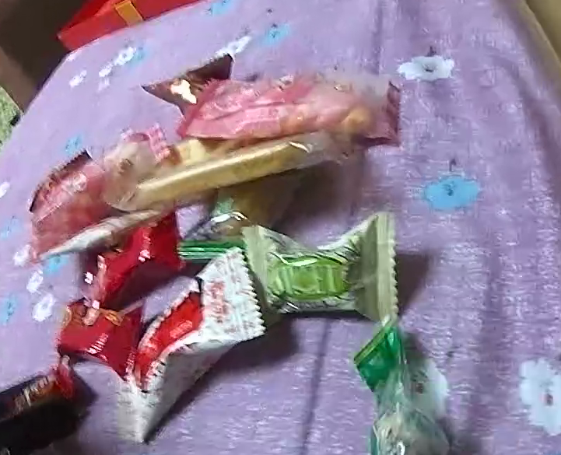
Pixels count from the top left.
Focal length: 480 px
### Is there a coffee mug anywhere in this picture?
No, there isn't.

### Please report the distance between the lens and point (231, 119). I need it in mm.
205

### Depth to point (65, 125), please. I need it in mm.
400

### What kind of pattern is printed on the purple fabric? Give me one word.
Floral

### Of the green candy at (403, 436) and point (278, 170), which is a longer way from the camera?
point (278, 170)

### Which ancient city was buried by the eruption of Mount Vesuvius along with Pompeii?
Herculaneum

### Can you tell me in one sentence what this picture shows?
A pile of individually wrapped treats in pink, red, white and green packaging sits on a purple cloth with blue and white flowers.

